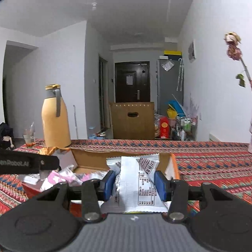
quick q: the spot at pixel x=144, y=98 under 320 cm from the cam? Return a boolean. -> false
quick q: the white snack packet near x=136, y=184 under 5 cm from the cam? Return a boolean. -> false
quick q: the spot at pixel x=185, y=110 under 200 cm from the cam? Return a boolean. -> false
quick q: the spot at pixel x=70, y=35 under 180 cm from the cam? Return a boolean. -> false
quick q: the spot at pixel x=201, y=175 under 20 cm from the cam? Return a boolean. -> false
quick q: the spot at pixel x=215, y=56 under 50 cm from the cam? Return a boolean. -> false
